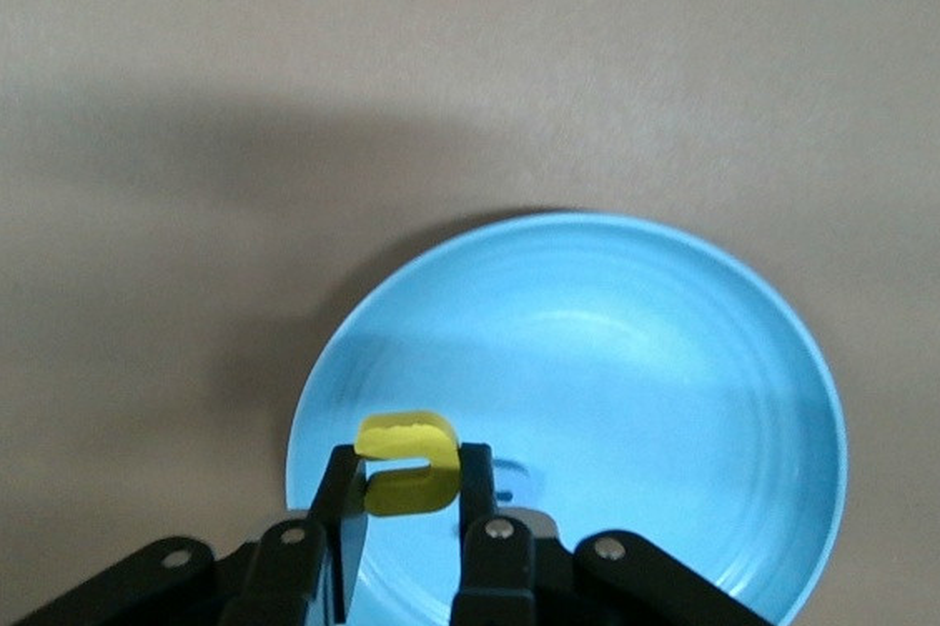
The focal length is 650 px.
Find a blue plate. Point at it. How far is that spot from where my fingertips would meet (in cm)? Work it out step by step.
Where the fingertips would meet: at (412, 476), depth ≈ 16.4 cm
Blue plate: at (648, 393), depth ≈ 23.9 cm
Ahead = object depth - fingertip depth = 23.9 - 16.4 = 7.5 cm
Right of the fingertips ≈ 8.3 cm
Down from the fingertips ≈ -0.3 cm
Distance = sqrt(ahead^2 + right^2 + down^2) = sqrt(7.5^2 + 8.3^2 + (-0.3)^2) = 11.2 cm
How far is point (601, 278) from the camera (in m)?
0.227
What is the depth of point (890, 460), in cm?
25.0
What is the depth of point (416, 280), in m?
0.215
